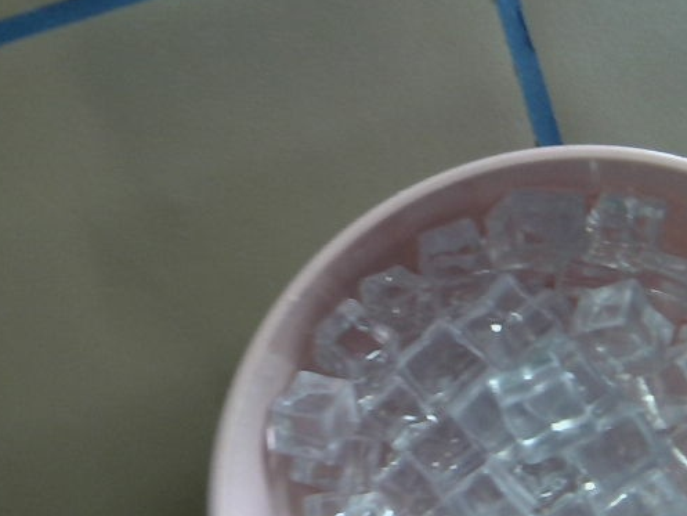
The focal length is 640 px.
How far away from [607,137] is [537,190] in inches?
3.70

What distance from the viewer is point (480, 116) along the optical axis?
10.64 inches

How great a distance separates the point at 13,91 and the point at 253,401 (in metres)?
0.181

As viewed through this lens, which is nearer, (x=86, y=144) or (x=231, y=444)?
(x=231, y=444)

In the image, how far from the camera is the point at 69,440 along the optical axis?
0.881 feet

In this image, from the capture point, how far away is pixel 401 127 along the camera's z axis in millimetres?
270

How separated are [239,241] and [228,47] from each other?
81 mm

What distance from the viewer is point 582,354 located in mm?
206

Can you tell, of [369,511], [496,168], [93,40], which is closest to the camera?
[496,168]

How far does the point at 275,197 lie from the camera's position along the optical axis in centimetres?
26.9

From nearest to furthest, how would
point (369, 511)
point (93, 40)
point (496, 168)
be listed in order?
point (496, 168) → point (369, 511) → point (93, 40)

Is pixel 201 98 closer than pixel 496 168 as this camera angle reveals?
No

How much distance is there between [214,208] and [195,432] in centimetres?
9.6

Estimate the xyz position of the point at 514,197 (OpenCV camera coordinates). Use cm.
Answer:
(5.3, -1.9, 20.0)

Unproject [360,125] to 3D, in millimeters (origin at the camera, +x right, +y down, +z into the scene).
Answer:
(7, -56, 270)

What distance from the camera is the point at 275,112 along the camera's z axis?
26.9cm

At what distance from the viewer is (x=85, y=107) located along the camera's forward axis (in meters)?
0.268

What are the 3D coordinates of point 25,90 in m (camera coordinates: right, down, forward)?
(-0.135, -0.071, 0.267)

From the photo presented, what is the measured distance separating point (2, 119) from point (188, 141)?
8.1 cm

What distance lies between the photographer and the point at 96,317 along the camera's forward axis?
26.9 centimetres

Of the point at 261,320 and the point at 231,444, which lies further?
the point at 261,320

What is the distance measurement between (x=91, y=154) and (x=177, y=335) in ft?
0.280

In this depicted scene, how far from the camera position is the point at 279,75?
0.269 m
